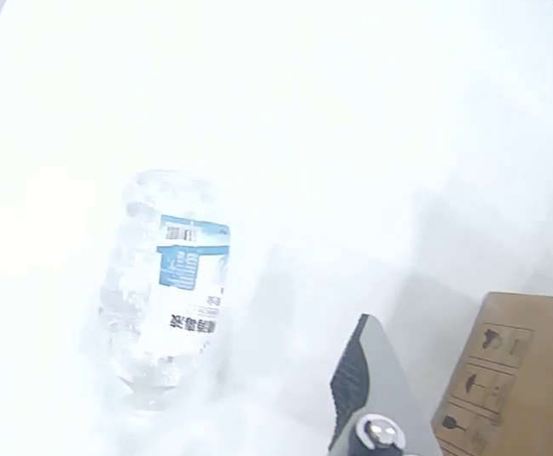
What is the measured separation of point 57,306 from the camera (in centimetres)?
26.4

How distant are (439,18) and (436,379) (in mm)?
313

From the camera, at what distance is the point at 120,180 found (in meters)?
0.290

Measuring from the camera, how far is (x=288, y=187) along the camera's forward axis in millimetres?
345

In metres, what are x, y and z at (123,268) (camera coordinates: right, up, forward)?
(-0.097, -0.025, 0.252)

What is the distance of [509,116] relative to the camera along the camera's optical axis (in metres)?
0.439

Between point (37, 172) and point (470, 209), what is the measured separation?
1.199 feet

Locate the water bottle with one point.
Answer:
[165, 287]

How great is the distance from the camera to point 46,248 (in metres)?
0.264

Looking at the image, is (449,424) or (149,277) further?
(449,424)

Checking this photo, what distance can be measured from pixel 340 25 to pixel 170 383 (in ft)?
1.014

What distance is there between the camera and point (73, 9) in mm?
285

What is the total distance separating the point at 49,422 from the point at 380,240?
0.304m

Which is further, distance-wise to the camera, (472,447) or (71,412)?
(472,447)

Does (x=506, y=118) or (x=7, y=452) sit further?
(x=506, y=118)

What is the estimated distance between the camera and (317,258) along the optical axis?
0.352m

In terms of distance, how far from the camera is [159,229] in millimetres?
243

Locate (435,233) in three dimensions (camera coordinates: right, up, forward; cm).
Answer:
(13.4, -0.6, 40.0)
